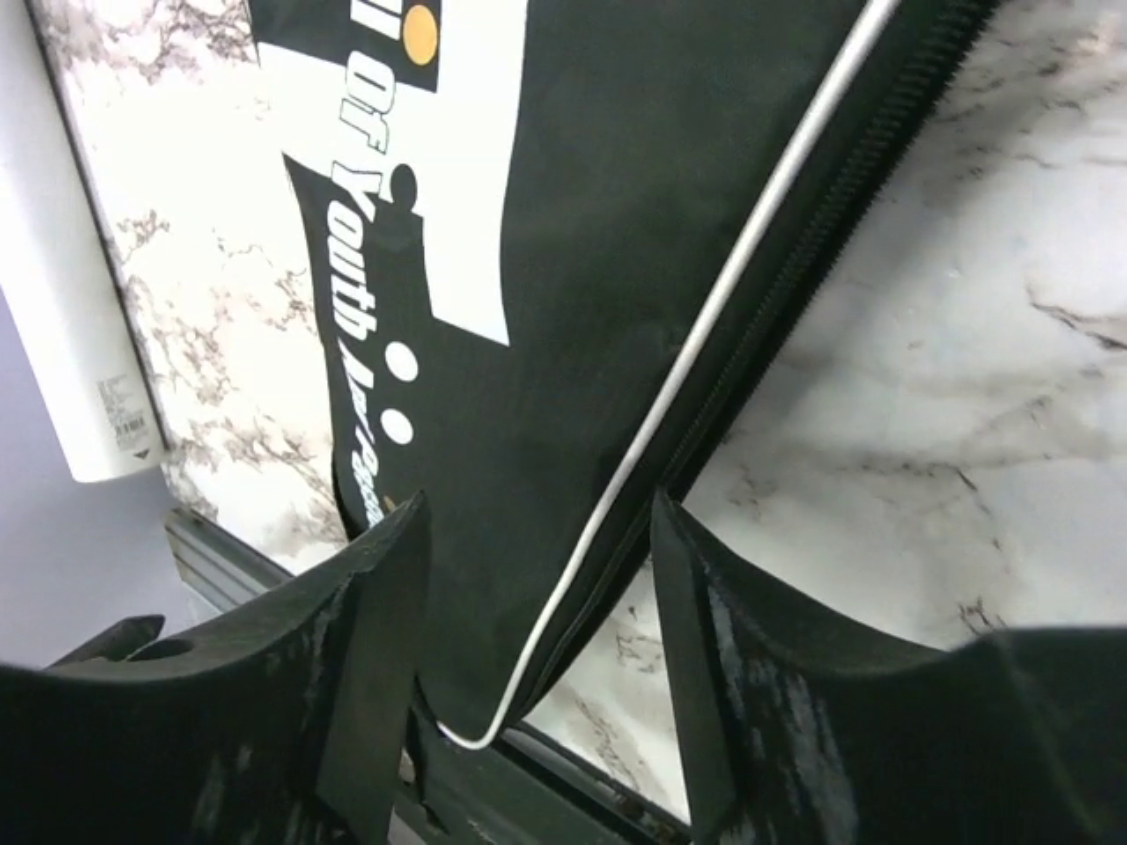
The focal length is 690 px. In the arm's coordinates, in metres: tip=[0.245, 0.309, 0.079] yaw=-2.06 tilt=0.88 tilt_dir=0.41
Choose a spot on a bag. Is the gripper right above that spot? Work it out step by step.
Bag: pixel (581, 206)
Spot straight below the gripper: (626, 474)
Gap right in the image ≈ -0.003 m
Gap up in the image ≈ 0.063 m
Image right, in the arm's axes = (cos(yaw), sin(yaw)) = (cos(-2.06), sin(-2.06)) = (-0.470, -0.883)
Image up, in the arm's axes = (-sin(yaw), cos(yaw)) = (0.883, -0.470)
Move = gap right · image right + gap up · image up = -0.003 · (-0.470, -0.883) + 0.063 · (0.883, -0.470) = (0.057, -0.027) m
Goal = tip + move = (0.245, 0.309) + (0.057, -0.027) = (0.302, 0.282) m
Distance to move = √(0.057² + (-0.027)²) = 0.063 m
Lined up (within 0.02 m)? 0.063 ≥ 0.02, so no
